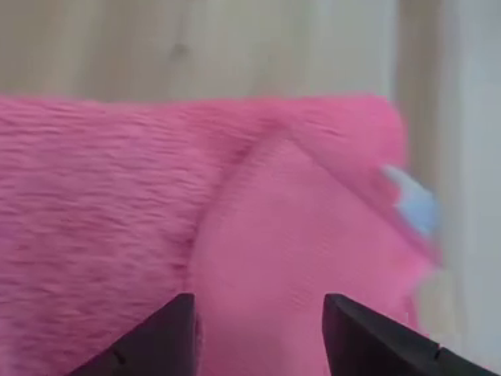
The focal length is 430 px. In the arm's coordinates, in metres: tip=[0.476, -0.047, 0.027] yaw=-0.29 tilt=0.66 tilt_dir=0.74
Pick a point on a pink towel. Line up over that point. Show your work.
Pink towel: pixel (115, 205)
Where the gripper would land: (229, 311)
Gap right in the picture: about -0.035 m
Gap up in the picture: about 0.027 m
Picture right, in the arm's axes = (cos(yaw), sin(yaw)) = (cos(-0.29), sin(-0.29)) = (0.958, -0.286)
Picture up, in the arm's axes = (-sin(yaw), cos(yaw)) = (0.286, 0.958)
Move = gap right * picture right + gap up * picture up = -0.035 * (0.958, -0.286) + 0.027 * (0.286, 0.958) = (-0.026, 0.036) m
Goal = tip + move = (0.476, -0.047) + (-0.026, 0.036) = (0.450, -0.011) m
Distance to move = sqrt((-0.026)^2 + 0.036^2) = 0.044 m
Lined up to begin with (within 0.02 m)? 0.044 >= 0.02, so no
